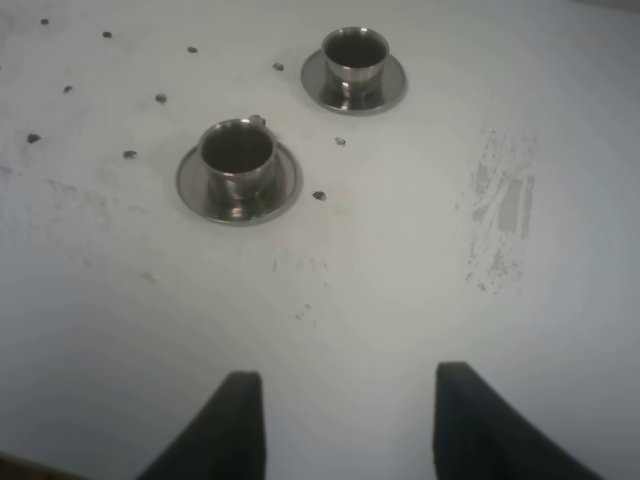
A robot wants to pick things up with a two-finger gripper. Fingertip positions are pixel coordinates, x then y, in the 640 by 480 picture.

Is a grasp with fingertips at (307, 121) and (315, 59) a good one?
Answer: No

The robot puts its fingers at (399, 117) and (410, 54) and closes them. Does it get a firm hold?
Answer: No

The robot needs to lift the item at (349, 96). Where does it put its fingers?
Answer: [[309, 71], [397, 77]]

